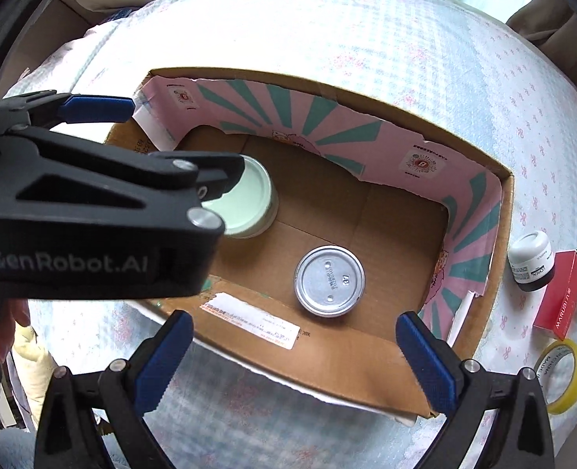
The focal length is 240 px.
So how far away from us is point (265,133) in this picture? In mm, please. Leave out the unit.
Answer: 238
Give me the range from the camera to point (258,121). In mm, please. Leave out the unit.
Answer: 221
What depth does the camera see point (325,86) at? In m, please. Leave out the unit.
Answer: 0.144
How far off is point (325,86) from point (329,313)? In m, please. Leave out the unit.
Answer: 0.169
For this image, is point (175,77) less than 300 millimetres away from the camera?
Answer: Yes
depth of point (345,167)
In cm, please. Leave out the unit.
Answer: 22.6
